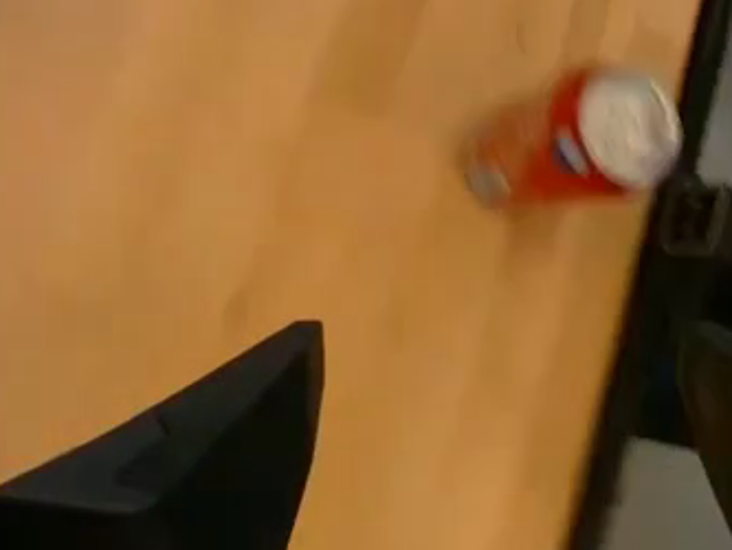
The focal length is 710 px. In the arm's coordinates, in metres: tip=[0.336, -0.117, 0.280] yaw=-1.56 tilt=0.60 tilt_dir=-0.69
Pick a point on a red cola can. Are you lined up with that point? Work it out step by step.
Red cola can: at (583, 141)
Where the gripper would land if it went straight down: (237, 310)
Error right in the image ≈ 0.130 m
Error up in the image ≈ 0.075 m
Image right, in the arm's axes = (cos(yaw), sin(yaw)) = (cos(-1.56), sin(-1.56)) = (0.011, -1.000)
Image up, in the arm's axes = (-sin(yaw), cos(yaw)) = (1.000, 0.011)
Move = error right × image right + error up × image up = 0.130 × (0.011, -1.000) + 0.075 × (1.000, 0.011) = (0.076, -0.129) m
New position = tip + move = (0.336, -0.117) + (0.076, -0.129) = (0.412, -0.246) m
Distance to move = √(0.076² + (-0.129)²) = 0.150 m
Lined up (within 0.02 m)? 0.150 ≥ 0.02, so no
